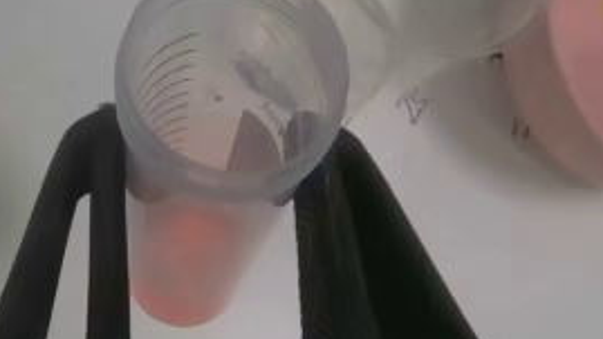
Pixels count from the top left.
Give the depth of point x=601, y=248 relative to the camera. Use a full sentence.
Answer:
The range from the camera to point x=601, y=248 is 15.1 in.
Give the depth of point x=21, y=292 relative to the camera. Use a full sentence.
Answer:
The range from the camera to point x=21, y=292 is 3.4 in.
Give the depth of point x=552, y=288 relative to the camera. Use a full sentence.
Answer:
The range from the camera to point x=552, y=288 is 14.6 in.
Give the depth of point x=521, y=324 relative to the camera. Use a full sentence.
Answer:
The range from the camera to point x=521, y=324 is 14.2 in.
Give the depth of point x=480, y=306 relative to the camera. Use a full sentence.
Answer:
The range from the camera to point x=480, y=306 is 14.0 in.
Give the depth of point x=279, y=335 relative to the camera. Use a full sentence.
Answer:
The range from the camera to point x=279, y=335 is 12.6 in.
